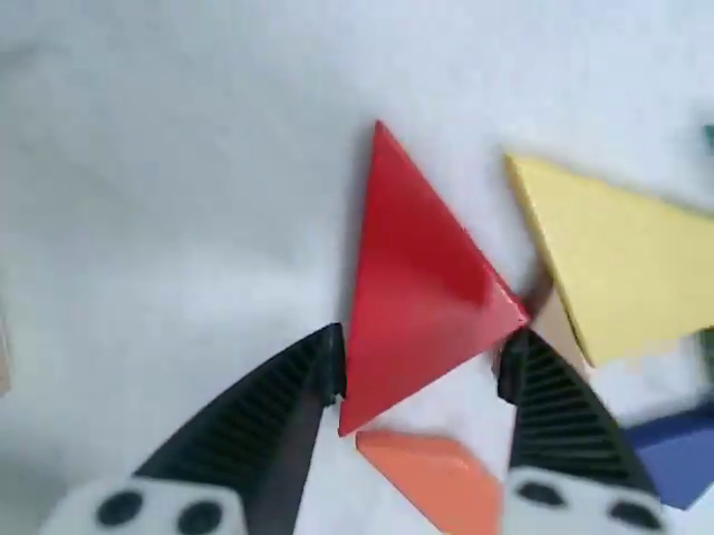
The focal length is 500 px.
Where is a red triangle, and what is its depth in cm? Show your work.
Position in the image: (435, 305)
Endpoints: (357, 278), (515, 298)
Size in pixels = √((515 - 357)² + (298 - 278)²) = 159 px
Real size ≈ 4.1 cm
Distance from the camera = focal length × real size / size in pixels = 500 × 4.1 / 159 = 12.9 cm
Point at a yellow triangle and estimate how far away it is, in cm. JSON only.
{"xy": [628, 255], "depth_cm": 12.9}
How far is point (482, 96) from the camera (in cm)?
11.9
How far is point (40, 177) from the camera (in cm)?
13.1
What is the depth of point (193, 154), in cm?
12.7
